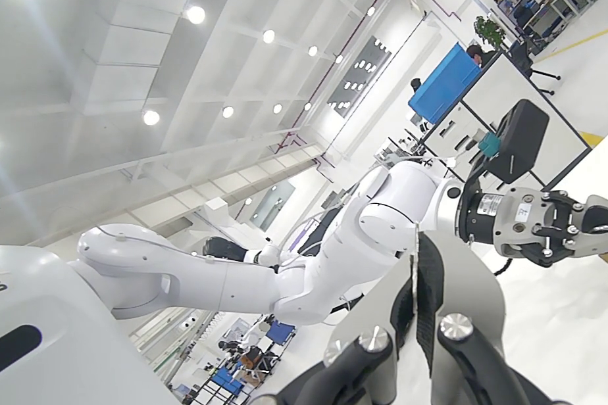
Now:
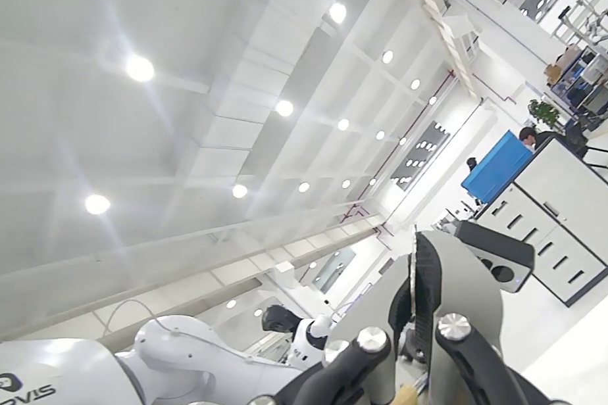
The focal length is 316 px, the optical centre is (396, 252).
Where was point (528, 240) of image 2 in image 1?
[474, 162]
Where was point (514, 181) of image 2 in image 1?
[462, 99]
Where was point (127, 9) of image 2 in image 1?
out of view
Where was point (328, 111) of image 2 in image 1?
[249, 19]
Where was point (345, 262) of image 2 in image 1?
[284, 197]
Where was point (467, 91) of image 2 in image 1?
[409, 2]
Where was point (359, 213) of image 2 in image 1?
[295, 142]
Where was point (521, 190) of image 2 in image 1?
[469, 110]
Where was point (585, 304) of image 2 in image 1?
hidden
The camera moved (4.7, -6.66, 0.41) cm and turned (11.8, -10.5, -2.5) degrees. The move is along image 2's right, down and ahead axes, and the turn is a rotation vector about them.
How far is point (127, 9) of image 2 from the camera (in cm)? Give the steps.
Match in image 1: out of view, so can't triangulate
Estimated depth ≈ 244.0 cm
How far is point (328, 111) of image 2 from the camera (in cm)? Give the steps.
Match in image 1: (249, 19)
Lens distortion: too large to triangulate
Estimated depth ≈ 510.9 cm
